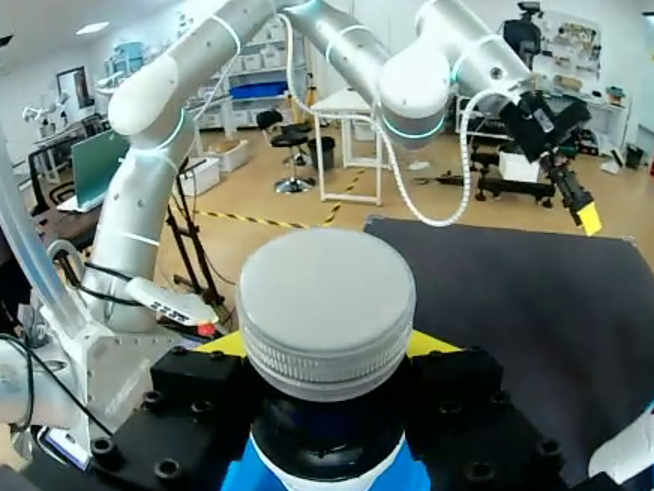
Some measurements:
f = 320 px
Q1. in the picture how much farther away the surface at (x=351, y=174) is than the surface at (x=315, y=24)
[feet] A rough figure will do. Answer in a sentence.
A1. Seen from the camera, the surface at (x=351, y=174) lies further off than the surface at (x=315, y=24) by about 7ft.

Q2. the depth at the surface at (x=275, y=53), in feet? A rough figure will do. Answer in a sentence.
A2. The camera sees the surface at (x=275, y=53) at a depth of 12ft.

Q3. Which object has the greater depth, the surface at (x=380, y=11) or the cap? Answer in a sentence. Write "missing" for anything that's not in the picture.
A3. Out of the surface at (x=380, y=11) and the cap, the one further from the camera is the surface at (x=380, y=11).

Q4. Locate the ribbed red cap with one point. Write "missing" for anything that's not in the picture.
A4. missing

